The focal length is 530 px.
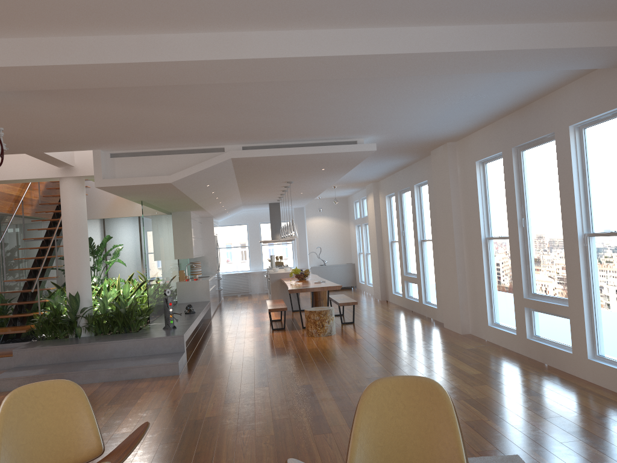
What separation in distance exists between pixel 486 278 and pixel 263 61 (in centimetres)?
465

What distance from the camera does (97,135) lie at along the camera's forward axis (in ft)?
18.3

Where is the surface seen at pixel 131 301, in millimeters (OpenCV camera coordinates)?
(-2646, 1041, 7993)

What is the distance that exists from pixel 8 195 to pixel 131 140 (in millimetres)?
4196

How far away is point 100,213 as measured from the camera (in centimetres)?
1154

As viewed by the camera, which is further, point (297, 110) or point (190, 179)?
point (190, 179)

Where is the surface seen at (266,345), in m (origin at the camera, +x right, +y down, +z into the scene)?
(-0.60, 1.64, 7.70)

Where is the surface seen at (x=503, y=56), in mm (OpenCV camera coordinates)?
(1352, -1209, 3705)

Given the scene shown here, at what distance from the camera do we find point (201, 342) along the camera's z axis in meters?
8.39

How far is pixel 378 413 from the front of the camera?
8.51 ft

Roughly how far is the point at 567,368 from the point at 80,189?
641 cm

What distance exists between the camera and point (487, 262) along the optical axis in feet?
22.7

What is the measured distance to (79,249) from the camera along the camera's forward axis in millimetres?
7377

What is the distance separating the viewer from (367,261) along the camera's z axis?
14.2 m

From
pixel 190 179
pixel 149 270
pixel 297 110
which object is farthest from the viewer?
pixel 149 270

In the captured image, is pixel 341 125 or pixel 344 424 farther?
pixel 341 125

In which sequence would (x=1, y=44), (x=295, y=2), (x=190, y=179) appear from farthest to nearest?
(x=190, y=179) → (x=1, y=44) → (x=295, y=2)

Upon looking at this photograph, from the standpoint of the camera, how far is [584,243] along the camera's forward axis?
192 inches

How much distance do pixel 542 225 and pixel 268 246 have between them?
1152 cm

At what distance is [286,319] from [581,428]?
6.94 meters

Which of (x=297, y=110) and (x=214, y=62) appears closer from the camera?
(x=214, y=62)

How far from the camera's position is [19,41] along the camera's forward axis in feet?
10.6

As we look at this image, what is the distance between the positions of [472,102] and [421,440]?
12.3 feet
